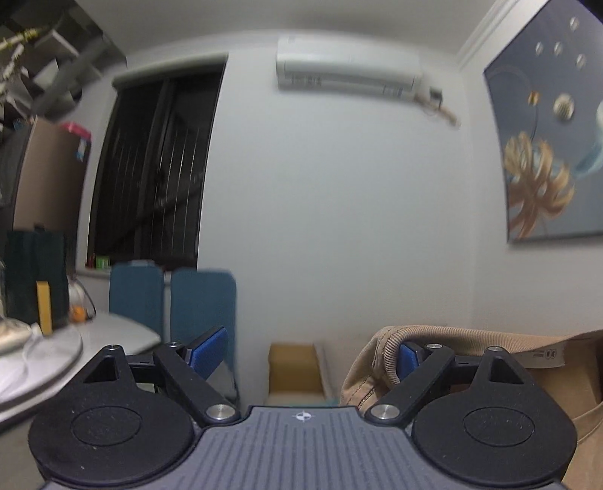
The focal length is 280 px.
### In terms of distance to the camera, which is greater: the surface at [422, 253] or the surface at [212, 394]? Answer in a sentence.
Between the surface at [422, 253] and the surface at [212, 394], the one lying at greater depth is the surface at [422, 253].

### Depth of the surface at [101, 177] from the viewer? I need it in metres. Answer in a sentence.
Looking through the camera, the surface at [101, 177] is about 1.5m away.

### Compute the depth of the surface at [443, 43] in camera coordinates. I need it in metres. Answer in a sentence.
Along the camera's viewing axis, the surface at [443, 43] is 1.2m out.

